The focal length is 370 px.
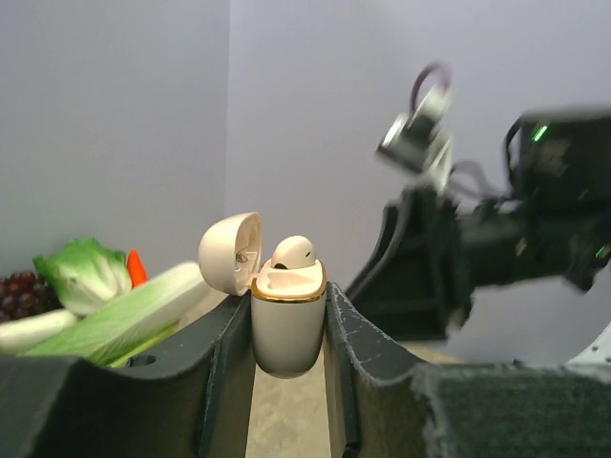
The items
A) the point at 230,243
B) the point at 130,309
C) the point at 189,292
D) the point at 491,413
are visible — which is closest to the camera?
the point at 491,413

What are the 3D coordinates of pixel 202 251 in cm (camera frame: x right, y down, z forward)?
(-3.1, 0.5, 10.5)

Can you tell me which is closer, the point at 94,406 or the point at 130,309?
the point at 94,406

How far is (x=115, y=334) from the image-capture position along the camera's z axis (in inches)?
18.93

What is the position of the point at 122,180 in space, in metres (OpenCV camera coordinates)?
(-0.369, -0.100, 0.722)

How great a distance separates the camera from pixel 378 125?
2.430ft

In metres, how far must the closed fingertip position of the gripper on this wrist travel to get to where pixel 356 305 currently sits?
0.11

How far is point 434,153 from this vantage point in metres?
0.27

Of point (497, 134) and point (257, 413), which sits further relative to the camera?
point (497, 134)

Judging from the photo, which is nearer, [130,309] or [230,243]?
[230,243]

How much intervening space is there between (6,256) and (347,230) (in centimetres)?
60.9

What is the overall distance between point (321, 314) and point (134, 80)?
750 mm

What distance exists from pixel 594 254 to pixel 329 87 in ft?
2.08

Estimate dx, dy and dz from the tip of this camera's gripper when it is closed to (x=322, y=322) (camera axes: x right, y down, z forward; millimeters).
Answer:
(11, 2, -38)

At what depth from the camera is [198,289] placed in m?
0.58

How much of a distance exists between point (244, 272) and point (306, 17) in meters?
0.80

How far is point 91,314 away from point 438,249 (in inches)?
18.84

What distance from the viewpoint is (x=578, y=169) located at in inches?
9.16

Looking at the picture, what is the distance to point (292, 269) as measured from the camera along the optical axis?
0.421 feet

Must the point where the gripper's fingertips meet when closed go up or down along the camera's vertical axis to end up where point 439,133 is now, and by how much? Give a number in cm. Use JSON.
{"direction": "up", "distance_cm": 9.6}

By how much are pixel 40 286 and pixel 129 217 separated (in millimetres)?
229

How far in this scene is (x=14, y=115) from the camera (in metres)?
0.55

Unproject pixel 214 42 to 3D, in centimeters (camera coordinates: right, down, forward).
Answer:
(-22.3, -43.5, 84.7)

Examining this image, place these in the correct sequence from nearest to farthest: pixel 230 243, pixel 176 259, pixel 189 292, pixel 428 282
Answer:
pixel 230 243, pixel 428 282, pixel 189 292, pixel 176 259

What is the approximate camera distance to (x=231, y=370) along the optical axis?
8.5 cm

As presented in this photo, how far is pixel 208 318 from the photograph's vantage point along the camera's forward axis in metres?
0.10

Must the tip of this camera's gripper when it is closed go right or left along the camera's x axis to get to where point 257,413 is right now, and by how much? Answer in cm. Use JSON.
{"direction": "left", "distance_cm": 6.7}
